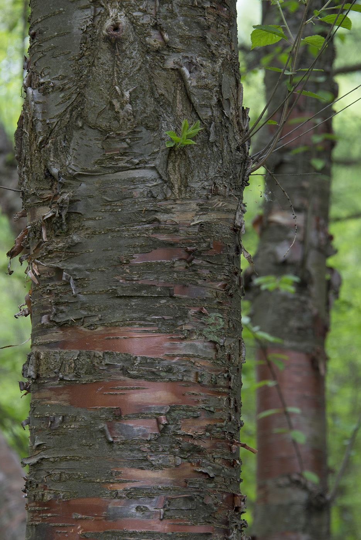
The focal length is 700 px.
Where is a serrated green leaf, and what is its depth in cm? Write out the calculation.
Position in the image: (272, 29)
Edges: (254, 24), (286, 36)
Size in the image = √((286 - 254)² + (36 - 24)²) = 34 px
Actual size ≈ 4.7 cm
Depth = focal length × actual size / size in the image = 700 × 4.7 / 34 = 96.8 cm
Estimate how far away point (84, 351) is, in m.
0.90
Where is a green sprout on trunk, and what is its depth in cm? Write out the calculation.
Position in the image: (183, 135)
Edges: (166, 145), (199, 125)
Size in the image = √((199 - 166)² + (145 - 125)²) = 39 px
Actual size ≈ 5.1 cm
Depth = focal length × actual size / size in the image = 700 × 5.1 / 39 = 91.5 cm
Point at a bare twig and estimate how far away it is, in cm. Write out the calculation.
Position in the image: (290, 205)
Edges: (263, 165), (294, 243)
Size in the image = √((294 - 263)² + (243 - 165)²) = 84 px
Actual size ≈ 12.0 cm
Depth = focal length × actual size / size in the image = 700 × 12.0 / 84 = 100.0 cm
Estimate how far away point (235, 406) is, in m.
0.94
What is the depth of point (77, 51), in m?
0.95
